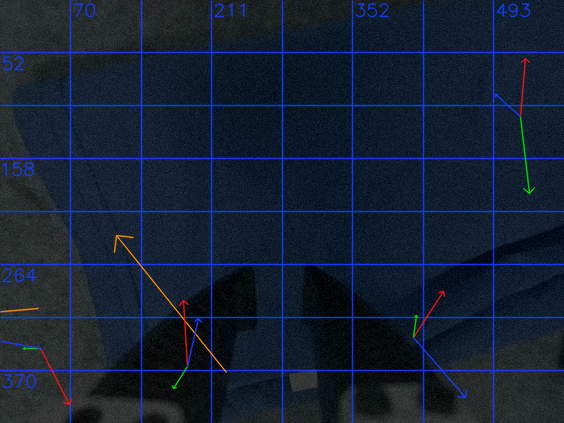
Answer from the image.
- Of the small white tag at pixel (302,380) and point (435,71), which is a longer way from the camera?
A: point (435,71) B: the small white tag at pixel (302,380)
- B
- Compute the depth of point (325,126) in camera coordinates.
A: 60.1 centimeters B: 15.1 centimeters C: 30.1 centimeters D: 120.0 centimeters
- B
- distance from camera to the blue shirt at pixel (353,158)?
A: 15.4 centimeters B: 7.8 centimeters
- A
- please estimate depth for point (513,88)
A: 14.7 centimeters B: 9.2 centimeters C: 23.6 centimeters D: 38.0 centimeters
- A
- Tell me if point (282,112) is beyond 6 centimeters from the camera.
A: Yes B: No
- A
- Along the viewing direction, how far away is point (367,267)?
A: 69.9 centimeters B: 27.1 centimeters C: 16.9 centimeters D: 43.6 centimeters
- C
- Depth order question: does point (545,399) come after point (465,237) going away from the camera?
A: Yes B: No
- A
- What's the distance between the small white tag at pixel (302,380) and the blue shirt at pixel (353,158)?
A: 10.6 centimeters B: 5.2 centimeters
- A
